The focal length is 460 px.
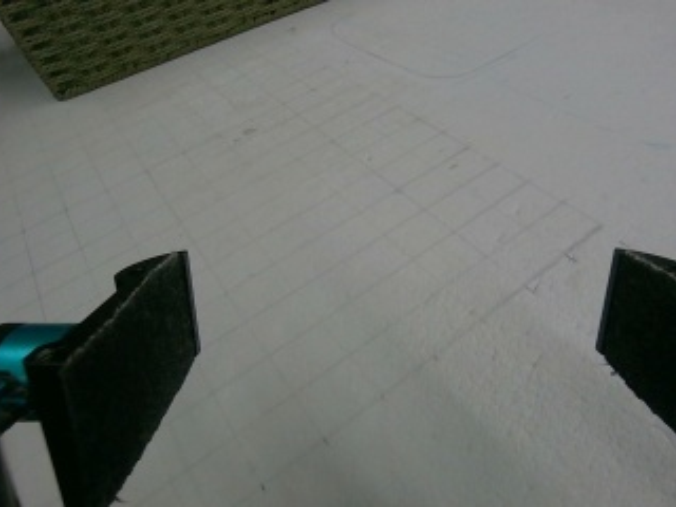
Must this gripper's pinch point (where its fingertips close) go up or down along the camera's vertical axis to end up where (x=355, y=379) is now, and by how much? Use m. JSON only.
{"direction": "down", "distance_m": 0.038}

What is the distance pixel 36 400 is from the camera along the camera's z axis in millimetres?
57

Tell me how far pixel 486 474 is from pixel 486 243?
0.093 m

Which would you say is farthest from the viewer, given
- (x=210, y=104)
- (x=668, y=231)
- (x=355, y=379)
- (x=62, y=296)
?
(x=210, y=104)

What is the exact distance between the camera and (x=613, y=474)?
0.425 feet

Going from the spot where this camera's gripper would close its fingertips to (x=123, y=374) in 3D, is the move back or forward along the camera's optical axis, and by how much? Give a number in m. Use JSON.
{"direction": "back", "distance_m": 0.043}

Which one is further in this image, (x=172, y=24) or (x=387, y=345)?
(x=172, y=24)

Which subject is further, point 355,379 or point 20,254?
point 20,254

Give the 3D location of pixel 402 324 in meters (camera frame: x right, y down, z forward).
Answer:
(0.025, 0.027, 0.174)

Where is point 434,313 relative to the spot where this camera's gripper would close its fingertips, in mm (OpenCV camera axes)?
(26, 17, 63)

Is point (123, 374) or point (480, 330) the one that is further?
point (480, 330)

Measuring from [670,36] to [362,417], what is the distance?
0.304 metres

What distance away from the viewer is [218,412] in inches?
6.39

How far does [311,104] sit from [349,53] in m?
0.069

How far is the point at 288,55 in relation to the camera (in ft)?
1.129

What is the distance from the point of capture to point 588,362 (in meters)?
0.152

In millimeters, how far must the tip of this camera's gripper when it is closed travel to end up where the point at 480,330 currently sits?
72

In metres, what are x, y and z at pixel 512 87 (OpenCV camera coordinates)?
(0.104, -0.099, 0.270)

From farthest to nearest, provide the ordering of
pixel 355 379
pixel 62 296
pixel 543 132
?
1. pixel 543 132
2. pixel 62 296
3. pixel 355 379

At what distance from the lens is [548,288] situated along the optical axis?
0.174 metres

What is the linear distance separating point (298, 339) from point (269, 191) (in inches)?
3.66

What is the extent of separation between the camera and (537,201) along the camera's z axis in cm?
20.5

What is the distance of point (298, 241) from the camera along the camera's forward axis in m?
0.212

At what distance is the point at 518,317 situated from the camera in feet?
0.550

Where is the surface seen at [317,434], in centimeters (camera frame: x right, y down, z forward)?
(-0.6, 6.0, 15.1)

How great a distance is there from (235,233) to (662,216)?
0.618 feet

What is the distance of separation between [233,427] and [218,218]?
110mm
